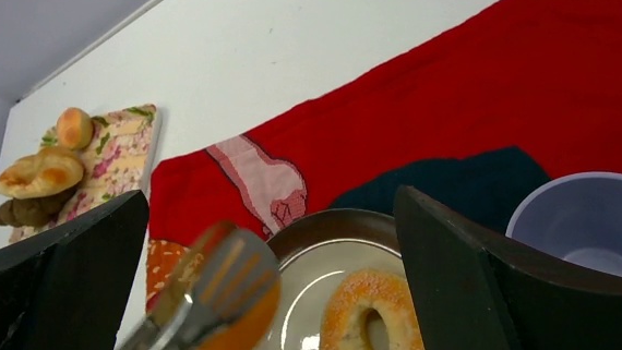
- the plate at (x=330, y=244) left-right relation to gripper: Right
- the pale plastic cup at (x=574, y=218) lateral position vs fingertips: Right 17 cm
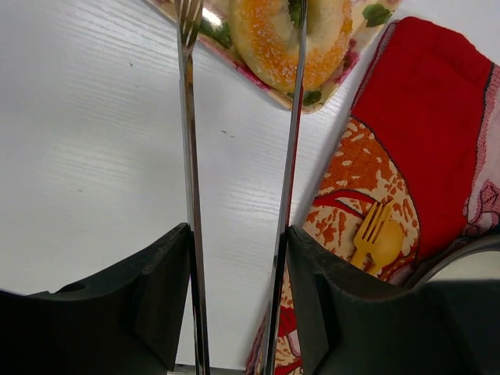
- the plate at (x=372, y=15) left-right relation to gripper: Right
- the thin metal tong blade at (x=283, y=219) lateral position vs fingertips: Right 3 cm
